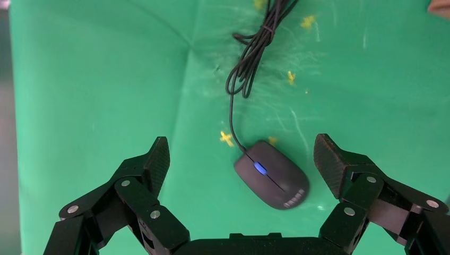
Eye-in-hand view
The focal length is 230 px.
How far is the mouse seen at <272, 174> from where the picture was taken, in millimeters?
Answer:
It's roughly 282 mm from the lens.
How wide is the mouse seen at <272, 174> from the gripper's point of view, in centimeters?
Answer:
Something like 6 cm.
